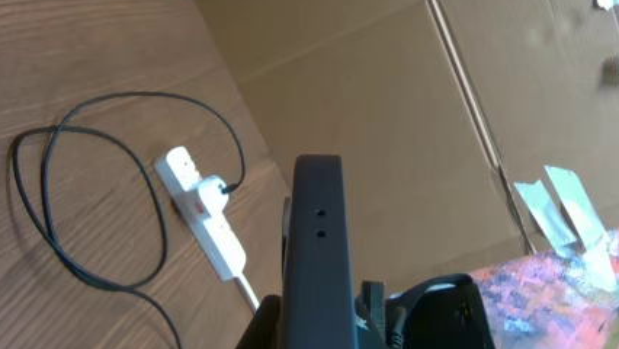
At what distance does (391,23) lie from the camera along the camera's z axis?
0.91 metres

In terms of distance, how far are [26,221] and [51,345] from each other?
11.5 cm

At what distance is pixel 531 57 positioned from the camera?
0.89m

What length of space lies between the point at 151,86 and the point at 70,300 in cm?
36.2

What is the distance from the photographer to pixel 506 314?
1091mm

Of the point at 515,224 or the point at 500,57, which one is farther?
the point at 515,224

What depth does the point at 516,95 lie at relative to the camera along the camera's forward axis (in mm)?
917

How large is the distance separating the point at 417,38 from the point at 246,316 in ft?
1.96

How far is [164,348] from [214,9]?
675 mm

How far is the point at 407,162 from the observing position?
39.29 inches

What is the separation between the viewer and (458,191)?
1.00 m

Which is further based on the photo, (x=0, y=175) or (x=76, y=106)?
(x=76, y=106)

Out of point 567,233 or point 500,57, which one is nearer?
point 500,57

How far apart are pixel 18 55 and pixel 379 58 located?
24.88 inches

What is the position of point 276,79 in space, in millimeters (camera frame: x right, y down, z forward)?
(-67, -201, 987)

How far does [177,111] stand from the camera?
2.491ft

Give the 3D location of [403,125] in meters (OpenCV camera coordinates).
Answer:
(0.195, -0.102, 0.973)

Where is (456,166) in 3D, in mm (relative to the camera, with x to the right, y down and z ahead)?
(311, -17, 985)

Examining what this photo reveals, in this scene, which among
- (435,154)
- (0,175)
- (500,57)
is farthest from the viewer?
(435,154)

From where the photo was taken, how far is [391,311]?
0.29 metres

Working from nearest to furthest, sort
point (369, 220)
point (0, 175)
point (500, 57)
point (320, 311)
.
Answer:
point (320, 311) < point (0, 175) < point (500, 57) < point (369, 220)

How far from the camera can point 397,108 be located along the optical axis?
37.83 inches

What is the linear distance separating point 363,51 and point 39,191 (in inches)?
25.57
